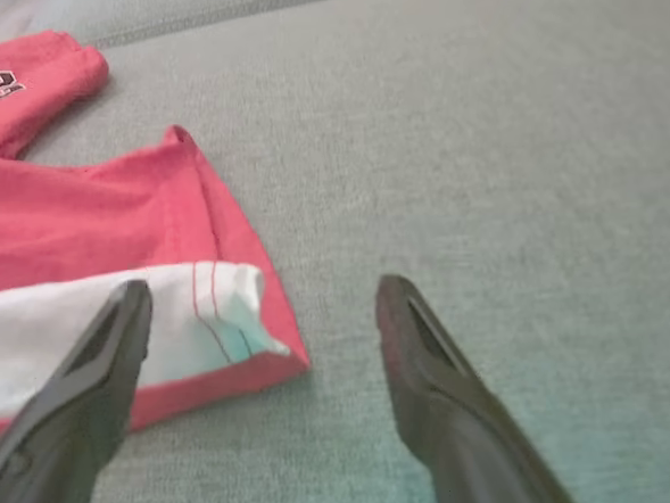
Depth of the point at [336, 7] from the viewer?

34.8 centimetres

distance camera the point at [613, 154]

20.2 centimetres

depth from camera for the point at [390, 475]

13.1 centimetres

how far away is the point at [218, 277] from the camera in this shot

12.7 centimetres

